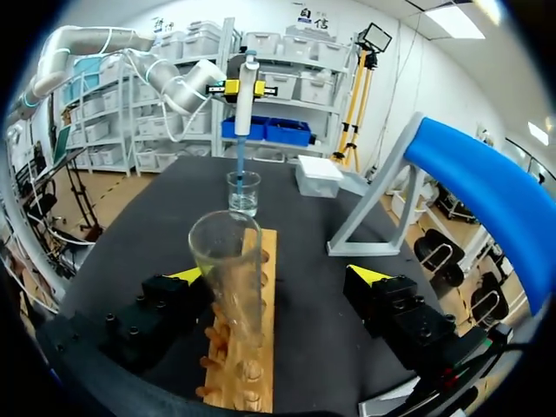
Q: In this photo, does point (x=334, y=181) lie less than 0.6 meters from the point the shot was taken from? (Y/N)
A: Y
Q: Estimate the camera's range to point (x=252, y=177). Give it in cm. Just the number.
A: 36.4
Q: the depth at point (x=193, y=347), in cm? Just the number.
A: 15.1
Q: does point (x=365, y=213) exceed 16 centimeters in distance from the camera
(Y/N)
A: Y
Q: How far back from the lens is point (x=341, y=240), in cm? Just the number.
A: 29.6
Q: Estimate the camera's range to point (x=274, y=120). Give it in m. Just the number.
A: 1.996
